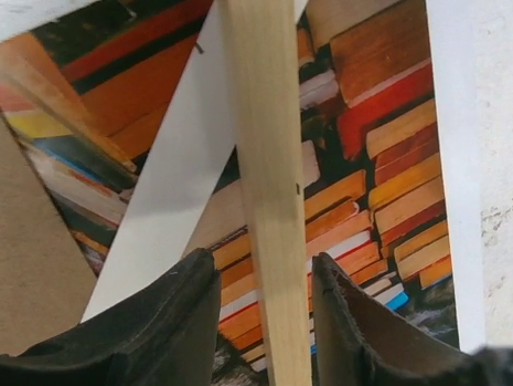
From the end effector fingertips to the rail at [260, 100] it is 49 millimeters.
